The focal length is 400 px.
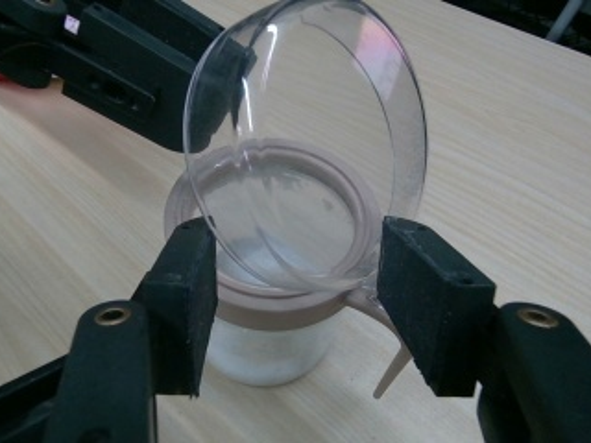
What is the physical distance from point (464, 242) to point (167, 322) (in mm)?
238

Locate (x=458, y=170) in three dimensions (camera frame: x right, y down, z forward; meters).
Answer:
(0.120, -0.038, 0.308)

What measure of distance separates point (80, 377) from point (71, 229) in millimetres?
218

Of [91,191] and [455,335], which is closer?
[455,335]

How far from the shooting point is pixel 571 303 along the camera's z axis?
249mm

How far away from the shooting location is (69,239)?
234 millimetres

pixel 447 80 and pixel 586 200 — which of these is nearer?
pixel 586 200

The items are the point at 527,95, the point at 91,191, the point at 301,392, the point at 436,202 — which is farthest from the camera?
the point at 527,95

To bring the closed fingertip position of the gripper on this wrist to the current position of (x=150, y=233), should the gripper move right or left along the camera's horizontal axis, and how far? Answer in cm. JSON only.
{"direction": "left", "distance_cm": 9.0}

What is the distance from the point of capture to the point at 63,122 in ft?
0.961

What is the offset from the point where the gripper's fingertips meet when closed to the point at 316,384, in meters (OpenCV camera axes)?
(0.011, 0.073, 0.089)

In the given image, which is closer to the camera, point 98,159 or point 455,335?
point 455,335

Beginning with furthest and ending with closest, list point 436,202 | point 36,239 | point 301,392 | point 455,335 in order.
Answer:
1. point 436,202
2. point 36,239
3. point 301,392
4. point 455,335

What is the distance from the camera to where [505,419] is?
6.5 centimetres

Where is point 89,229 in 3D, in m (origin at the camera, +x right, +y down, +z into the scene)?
(-0.128, 0.005, 0.239)

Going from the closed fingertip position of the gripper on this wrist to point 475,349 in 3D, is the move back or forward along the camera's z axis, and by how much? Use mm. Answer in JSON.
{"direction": "back", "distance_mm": 39}

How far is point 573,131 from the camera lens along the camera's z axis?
1.151ft

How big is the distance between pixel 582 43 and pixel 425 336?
6.204 ft

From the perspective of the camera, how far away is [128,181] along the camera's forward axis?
0.266 meters

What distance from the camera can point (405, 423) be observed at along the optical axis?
0.643 ft

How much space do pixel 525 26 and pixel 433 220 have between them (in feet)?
6.018

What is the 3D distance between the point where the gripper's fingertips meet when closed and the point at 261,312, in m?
0.034

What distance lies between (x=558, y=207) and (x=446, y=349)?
27.4cm

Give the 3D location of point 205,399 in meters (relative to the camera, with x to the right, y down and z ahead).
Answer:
(-0.044, 0.086, 0.190)

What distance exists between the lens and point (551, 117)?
1.184 ft

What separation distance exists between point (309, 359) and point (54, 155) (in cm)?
22.6

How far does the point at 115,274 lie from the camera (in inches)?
8.81
